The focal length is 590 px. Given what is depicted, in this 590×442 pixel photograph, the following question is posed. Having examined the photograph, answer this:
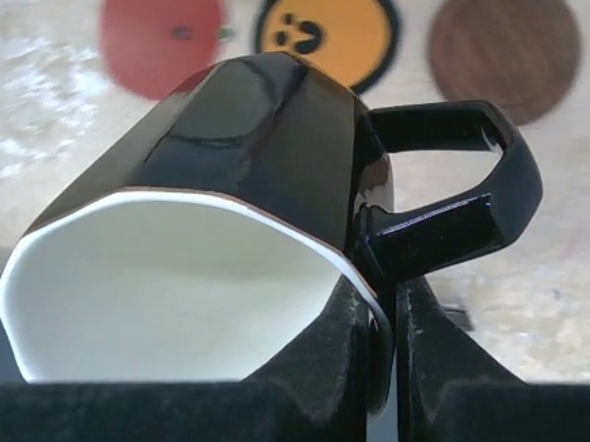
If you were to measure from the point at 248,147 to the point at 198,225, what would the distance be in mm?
38

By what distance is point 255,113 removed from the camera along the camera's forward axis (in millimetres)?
138

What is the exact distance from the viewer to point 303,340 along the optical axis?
0.310 feet

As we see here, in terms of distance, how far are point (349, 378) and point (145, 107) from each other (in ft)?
1.09

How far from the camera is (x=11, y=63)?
394 mm

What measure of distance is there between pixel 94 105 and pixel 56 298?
0.893 feet

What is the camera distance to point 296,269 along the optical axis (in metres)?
0.16

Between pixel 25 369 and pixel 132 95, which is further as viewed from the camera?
pixel 132 95

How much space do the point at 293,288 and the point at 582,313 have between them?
0.842ft

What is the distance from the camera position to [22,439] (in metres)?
0.04

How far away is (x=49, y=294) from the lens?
0.454 feet

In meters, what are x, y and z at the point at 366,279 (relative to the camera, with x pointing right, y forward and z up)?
(0.015, 0.119, -0.012)

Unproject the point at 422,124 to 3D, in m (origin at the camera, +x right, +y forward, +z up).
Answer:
(0.036, 0.161, 0.027)

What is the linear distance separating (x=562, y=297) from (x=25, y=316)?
30.6 cm

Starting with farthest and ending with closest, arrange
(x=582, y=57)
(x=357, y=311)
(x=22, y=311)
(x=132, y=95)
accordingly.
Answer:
(x=132, y=95)
(x=582, y=57)
(x=22, y=311)
(x=357, y=311)

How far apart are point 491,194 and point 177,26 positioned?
0.30 m

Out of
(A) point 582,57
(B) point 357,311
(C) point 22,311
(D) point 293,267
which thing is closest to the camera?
(B) point 357,311

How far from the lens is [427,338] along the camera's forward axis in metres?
0.09

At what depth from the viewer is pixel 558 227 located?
341 millimetres

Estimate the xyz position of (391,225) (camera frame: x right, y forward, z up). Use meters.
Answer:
(0.020, 0.119, -0.001)

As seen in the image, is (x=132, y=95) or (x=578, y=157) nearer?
(x=578, y=157)

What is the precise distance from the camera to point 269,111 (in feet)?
0.46

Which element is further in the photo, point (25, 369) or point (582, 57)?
point (582, 57)
